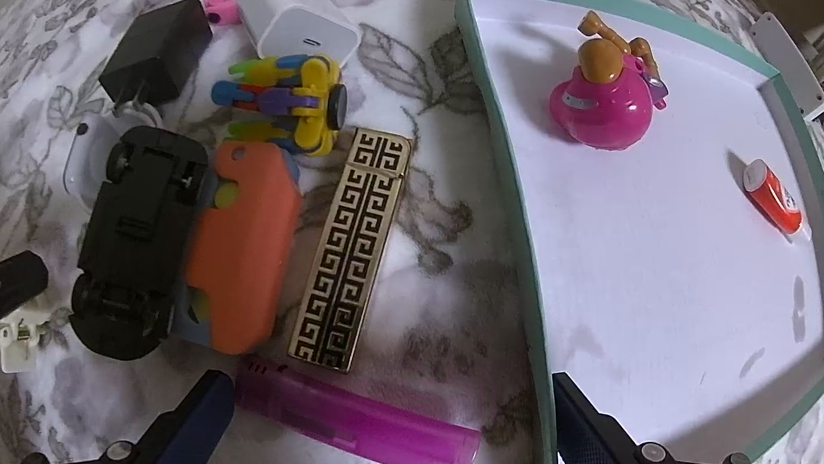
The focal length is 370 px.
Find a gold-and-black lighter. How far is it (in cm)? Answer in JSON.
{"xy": [353, 246], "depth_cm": 11.1}
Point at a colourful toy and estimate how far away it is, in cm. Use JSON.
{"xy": [288, 103], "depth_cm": 10.2}
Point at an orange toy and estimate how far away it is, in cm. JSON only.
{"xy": [243, 252], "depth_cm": 10.5}
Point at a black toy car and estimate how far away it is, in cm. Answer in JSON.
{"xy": [139, 240], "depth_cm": 9.3}
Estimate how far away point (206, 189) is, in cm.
10.9
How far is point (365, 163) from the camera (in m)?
0.116
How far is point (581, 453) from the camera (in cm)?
7.6
